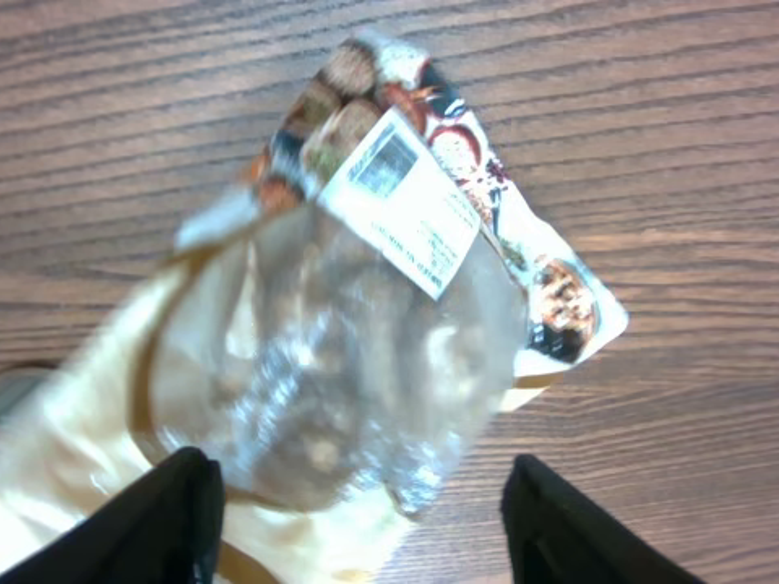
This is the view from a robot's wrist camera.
From the viewpoint of this photo, the black barcode is 160 millimetres away.
A grasp on the black barcode requires a jaw opening of about 18 millimetres.
